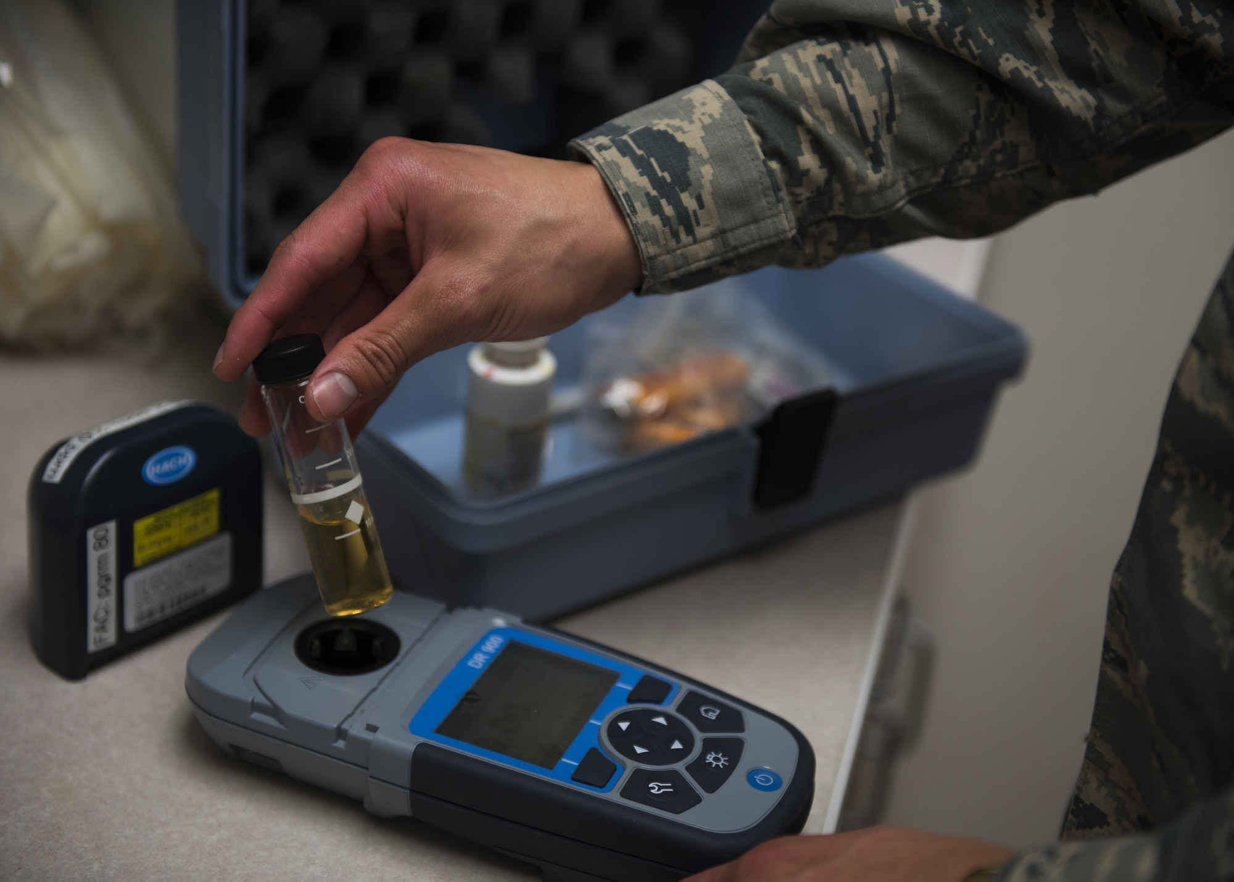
Tell me the distance from the viewpoint to the handheld water test meter.
589 mm

How far into the scene is the plastic bag of reagent packet at pixel 688,367, counting from the camera?
840 mm

Estimate the distance from the camera to the glass vial at pixel 322,482.
605 mm

